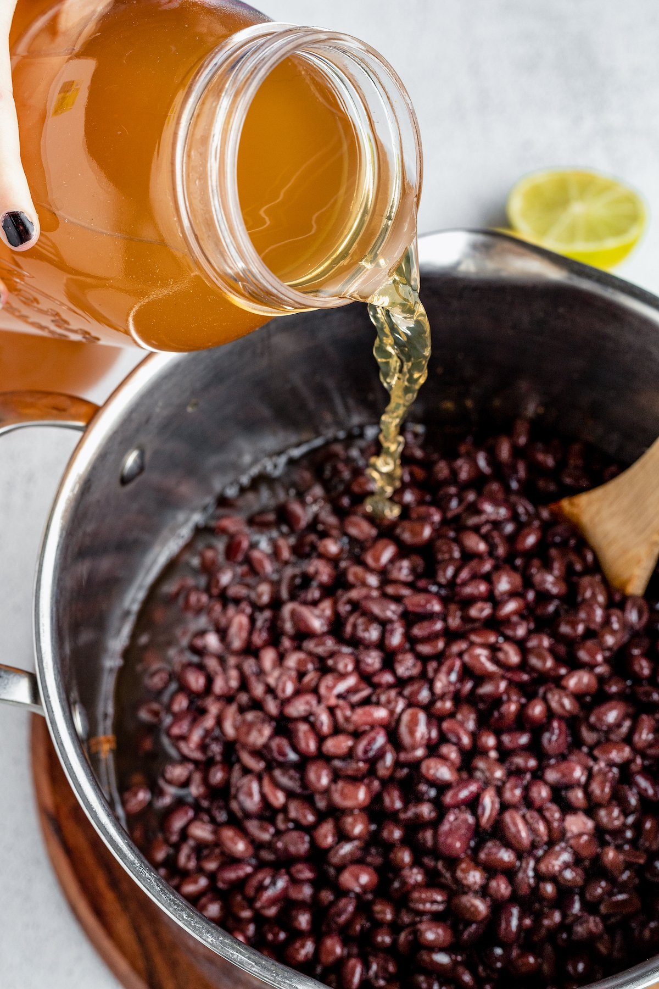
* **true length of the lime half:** 6 cm.
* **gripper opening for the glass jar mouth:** 7 cm.
